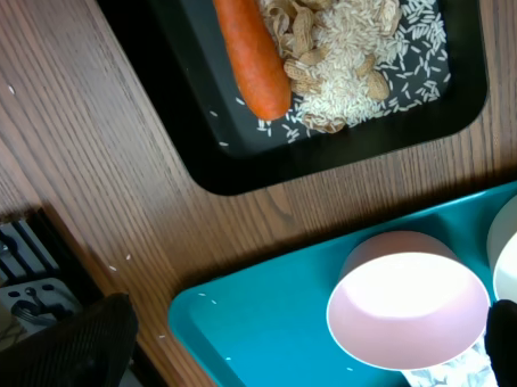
- Would the small pink round bowl at pixel (408, 306) need to be nudged right or left to be horizontally centred in the image?
- left
- Depth relative to the camera, the carrot at pixel (263, 83) vs the small pink round bowl at pixel (408, 306): closer or farther?
- closer
- With the gripper held still, toward which side of the image should the carrot at pixel (263, 83) be moved to come in line with it?
- right
- Left or right: which lateral move takes the gripper toward the teal tray at pixel (248, 318)?
- left
- Will the fingertips go beyond the black tray at pixel (180, 64) if the gripper is pushed forward 8 cm? Yes or no?
- no
- Horizontally in the photo, is the path from the small pink round bowl at pixel (408, 306) to the black tray at pixel (180, 64) to the right or to the left?
- left
- Which vertical direction in the frame moves the gripper toward the black tray at pixel (180, 64)?
- up
- Does the carrot at pixel (263, 83) have to move farther from or closer to the camera to get to the teal tray at pixel (248, 318)?
- farther
